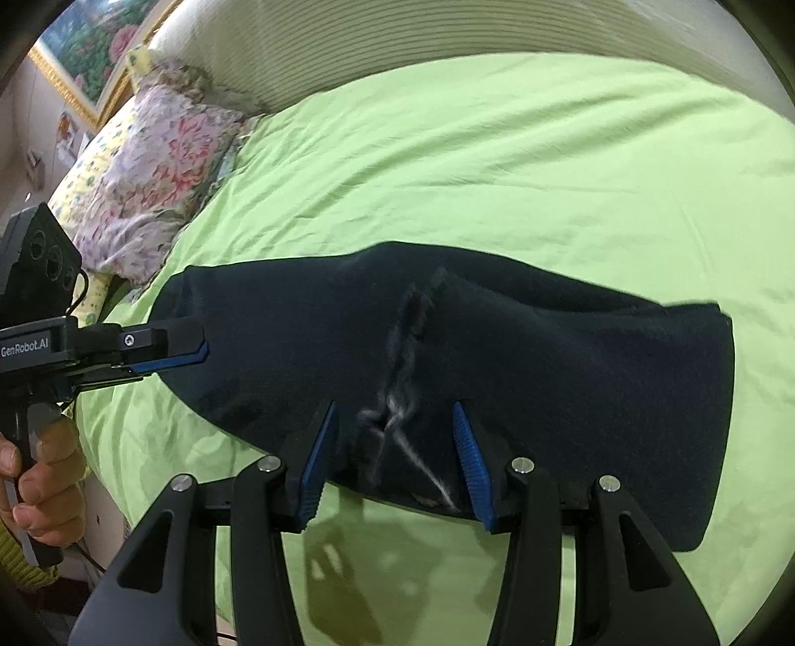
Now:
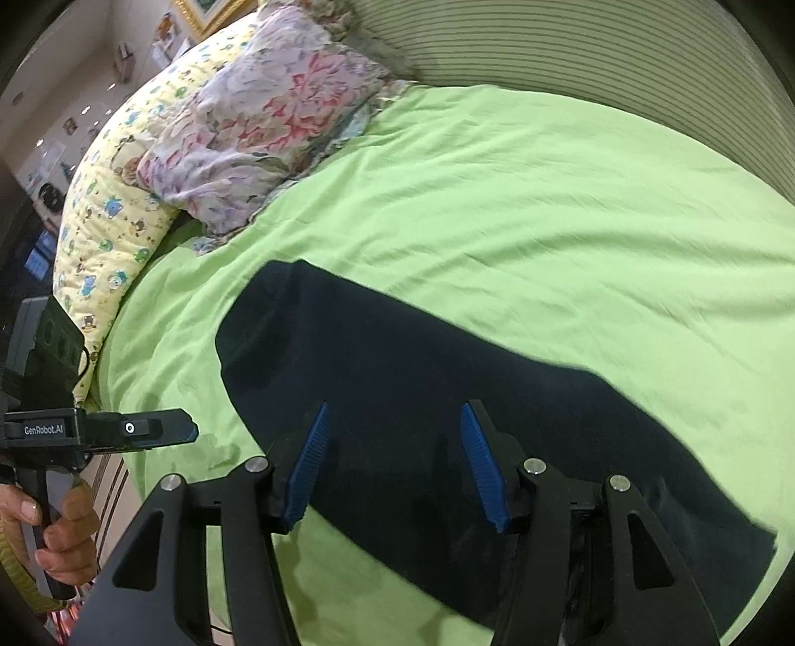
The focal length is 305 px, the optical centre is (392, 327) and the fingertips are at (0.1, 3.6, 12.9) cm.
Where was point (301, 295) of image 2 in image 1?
[193, 288]
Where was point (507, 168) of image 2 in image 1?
[327, 148]
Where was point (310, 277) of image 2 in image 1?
[195, 273]
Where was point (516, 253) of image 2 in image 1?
[330, 199]
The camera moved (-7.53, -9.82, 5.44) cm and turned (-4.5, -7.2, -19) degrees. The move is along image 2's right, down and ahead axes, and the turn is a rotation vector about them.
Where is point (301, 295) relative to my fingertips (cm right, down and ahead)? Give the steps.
Match in image 1: (193, 288)
Lens distortion: too large to triangulate
Estimated depth ~ 23.3 cm
Right of the camera ~ -7.2 cm
Down from the camera ~ -2.5 cm
Offset = (right, down, depth) - fingertips = (-7.2, -2.5, 23.3) - (0.1, 3.6, 12.9) = (-7.3, -6.1, 10.4) cm
Between the fingers? no
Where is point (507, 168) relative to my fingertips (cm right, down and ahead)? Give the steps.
Match in image 1: (327, 148)
Lens distortion: too large to triangulate
Estimated depth ~ 25.2 cm
Right of the camera ~ 11.2 cm
Down from the camera ~ -15.5 cm
Offset = (right, down, depth) - fingertips = (11.2, -15.5, 25.2) - (0.1, 3.6, 12.9) = (11.1, -19.1, 12.3) cm
Between the fingers? no
